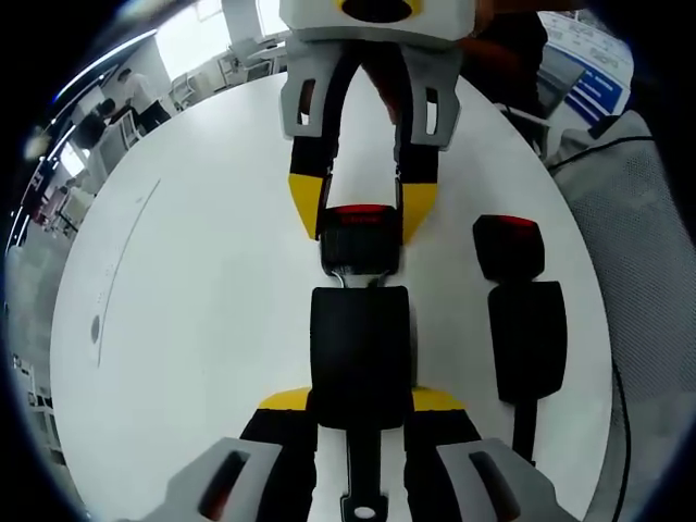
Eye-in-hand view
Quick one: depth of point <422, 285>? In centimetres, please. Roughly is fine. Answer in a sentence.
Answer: Relative to the camera, point <422, 285> sits at a depth of 15 cm.
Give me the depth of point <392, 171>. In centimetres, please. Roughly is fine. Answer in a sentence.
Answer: Point <392, 171> sits 19 cm from the camera.
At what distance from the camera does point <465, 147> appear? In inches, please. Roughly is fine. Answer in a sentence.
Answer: In this image, the depth of point <465, 147> is roughly 8 in.
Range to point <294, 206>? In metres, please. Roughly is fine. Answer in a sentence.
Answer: The distance between the lens and point <294, 206> is 0.18 m.
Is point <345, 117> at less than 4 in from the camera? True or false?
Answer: false
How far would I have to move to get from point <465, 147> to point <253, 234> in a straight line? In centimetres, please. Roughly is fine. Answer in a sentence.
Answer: The actual distance between point <465, 147> and point <253, 234> is close to 23 cm.
